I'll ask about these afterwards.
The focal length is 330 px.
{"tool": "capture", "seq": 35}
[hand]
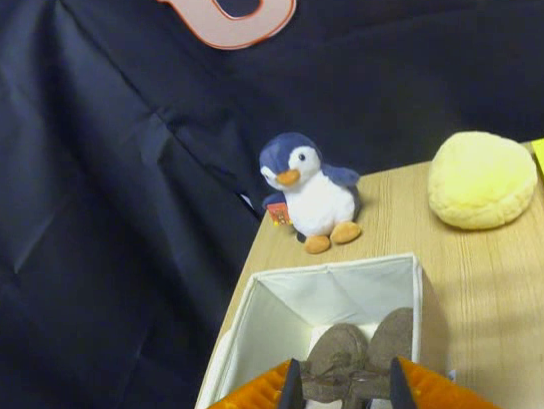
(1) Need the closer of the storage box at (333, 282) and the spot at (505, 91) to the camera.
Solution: Pretty sure it's the storage box at (333, 282).
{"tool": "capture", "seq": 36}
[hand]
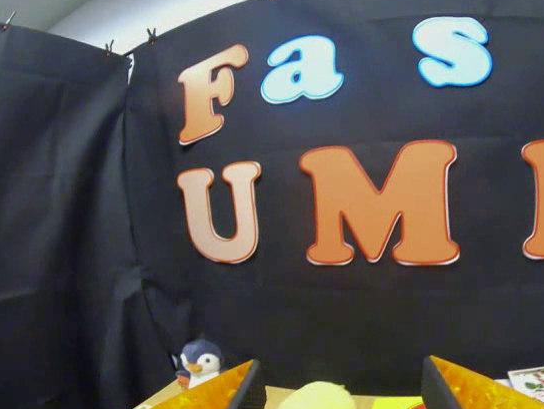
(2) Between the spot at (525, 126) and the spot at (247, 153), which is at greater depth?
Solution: The spot at (247, 153) is the farther one.
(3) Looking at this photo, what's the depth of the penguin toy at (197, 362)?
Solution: Its depth is about 0.640 m.
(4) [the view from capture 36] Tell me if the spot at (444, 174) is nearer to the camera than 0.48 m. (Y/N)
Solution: N
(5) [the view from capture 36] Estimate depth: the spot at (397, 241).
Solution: 0.682 m or so.
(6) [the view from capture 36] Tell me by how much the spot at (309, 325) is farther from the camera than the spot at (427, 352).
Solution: That's about 0.160 m.
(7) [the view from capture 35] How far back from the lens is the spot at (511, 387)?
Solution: Maybe 0.226 m.
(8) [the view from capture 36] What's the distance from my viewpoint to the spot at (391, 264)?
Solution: 0.686 m or so.
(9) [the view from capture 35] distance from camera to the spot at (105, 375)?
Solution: Roughly 0.616 m from the viewpoint.
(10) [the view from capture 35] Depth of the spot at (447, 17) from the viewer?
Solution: Somewhere near 0.420 m.
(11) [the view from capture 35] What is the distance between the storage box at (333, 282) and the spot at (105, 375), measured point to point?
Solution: I get 0.677 m.
